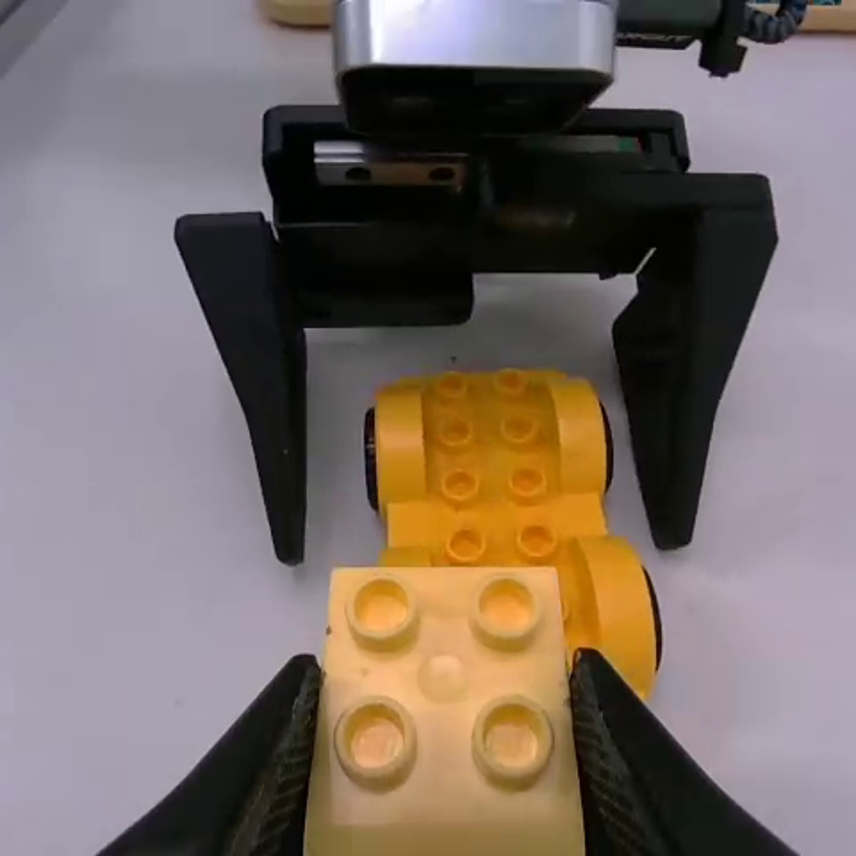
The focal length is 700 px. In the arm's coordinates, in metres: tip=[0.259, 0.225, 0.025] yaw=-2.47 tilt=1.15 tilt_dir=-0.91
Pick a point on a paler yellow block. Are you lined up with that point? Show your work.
Paler yellow block: pixel (444, 739)
Where the gripper would land, going straight down: (449, 692)
Error right in the picture ≈ 0.000 m
Error up in the picture ≈ -0.009 m
Picture right, in the arm's axes = (cos(yaw), sin(yaw)) = (cos(-2.47), sin(-2.47)) = (-0.783, -0.622)
Picture up, in the arm's axes = (-sin(yaw), cos(yaw)) = (0.622, -0.783)
Move = error right × picture right + error up × picture up = 0.000 × (-0.783, -0.622) + (-0.009) × (0.622, -0.783) = (-0.006, 0.007) m
New position = tip + move = (0.259, 0.225) + (-0.006, 0.007) = (0.253, 0.232) m
Distance to move = √((-0.006)² + 0.007²) = 0.009 m
Lined up (within 0.02 m)? 0.009 < 0.02, so yes
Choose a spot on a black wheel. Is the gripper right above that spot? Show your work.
Black wheel: pixel (368, 419)
Where the gripper would land, going straight down: (449, 692)
Error right in the picture ≈ -0.019 m
Error up in the picture ≈ 0.083 m
Picture right, in the arm's axes = (cos(yaw), sin(yaw)) = (cos(-2.47), sin(-2.47)) = (-0.783, -0.622)
Picture up, in the arm's axes = (-sin(yaw), cos(yaw)) = (0.622, -0.783)
Move = error right × picture right + error up × picture up = -0.019 × (-0.783, -0.622) + 0.083 × (0.622, -0.783) = (0.067, -0.053) m
New position = tip + move = (0.259, 0.225) + (0.067, -0.053) = (0.326, 0.172) m
Distance to move = √(0.067² + (-0.053)²) = 0.085 m
Lined up (within 0.02 m)? 0.085 ≥ 0.02, so no
